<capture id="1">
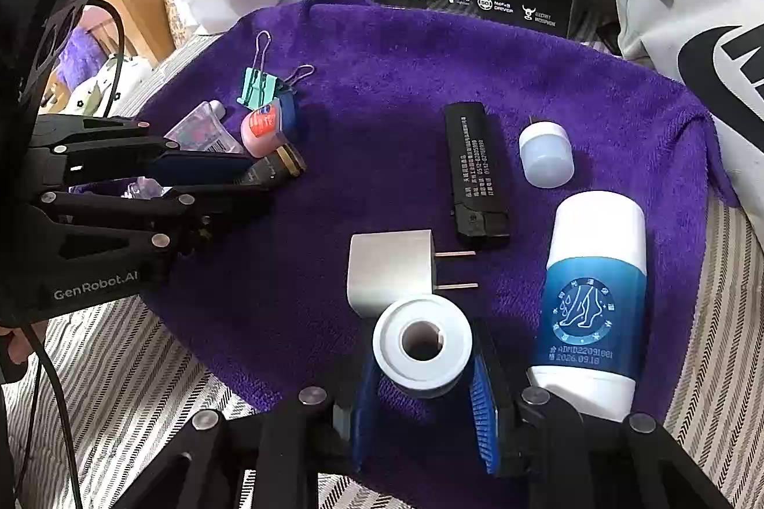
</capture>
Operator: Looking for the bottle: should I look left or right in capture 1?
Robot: right
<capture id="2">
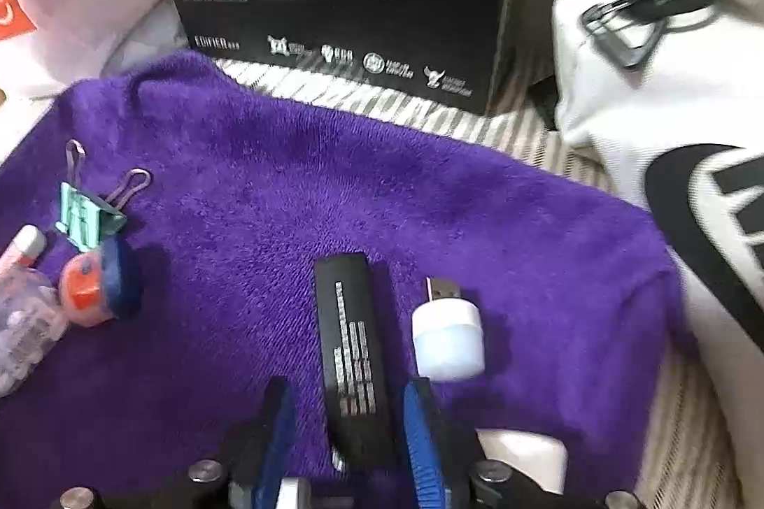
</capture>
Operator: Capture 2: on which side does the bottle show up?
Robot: left
